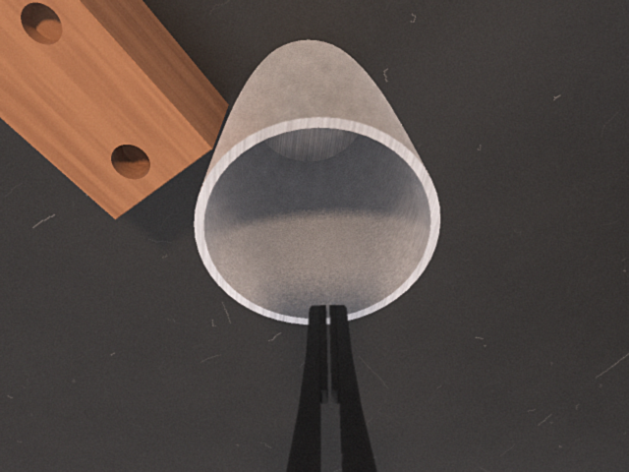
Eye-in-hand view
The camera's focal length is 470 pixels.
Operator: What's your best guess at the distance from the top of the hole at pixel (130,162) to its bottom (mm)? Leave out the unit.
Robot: 15
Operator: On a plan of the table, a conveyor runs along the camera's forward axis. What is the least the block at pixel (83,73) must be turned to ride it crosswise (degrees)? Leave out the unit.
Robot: 55
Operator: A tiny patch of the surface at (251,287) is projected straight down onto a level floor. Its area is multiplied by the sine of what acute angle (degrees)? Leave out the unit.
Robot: 0
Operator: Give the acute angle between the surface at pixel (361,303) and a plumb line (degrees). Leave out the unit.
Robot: 0
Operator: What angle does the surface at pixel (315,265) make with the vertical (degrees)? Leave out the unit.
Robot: 0
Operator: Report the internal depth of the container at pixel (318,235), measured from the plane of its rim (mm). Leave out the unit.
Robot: 119
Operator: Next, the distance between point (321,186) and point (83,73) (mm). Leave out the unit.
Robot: 116
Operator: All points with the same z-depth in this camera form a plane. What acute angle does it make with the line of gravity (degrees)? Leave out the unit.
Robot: 56
